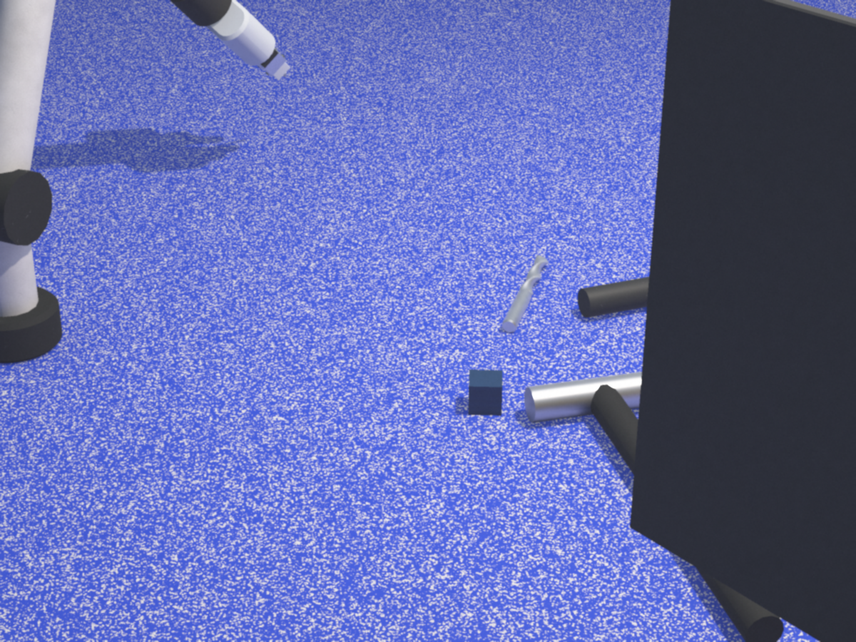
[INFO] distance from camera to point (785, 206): 75.9 centimeters
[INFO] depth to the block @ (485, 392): 118.4 centimeters
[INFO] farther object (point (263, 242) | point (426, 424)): point (263, 242)
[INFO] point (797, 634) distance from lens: 97.3 centimeters
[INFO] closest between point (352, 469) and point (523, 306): point (352, 469)
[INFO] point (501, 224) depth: 149.0 centimeters
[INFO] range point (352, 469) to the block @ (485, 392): 12.1 centimeters
